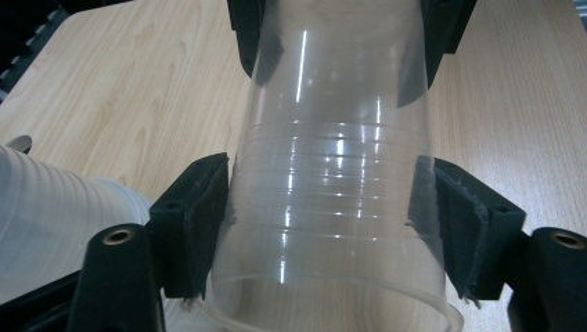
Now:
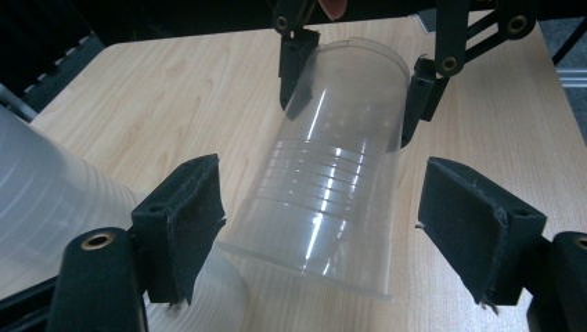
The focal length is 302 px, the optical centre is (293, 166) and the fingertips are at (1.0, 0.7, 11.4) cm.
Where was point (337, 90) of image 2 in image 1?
[316, 33]
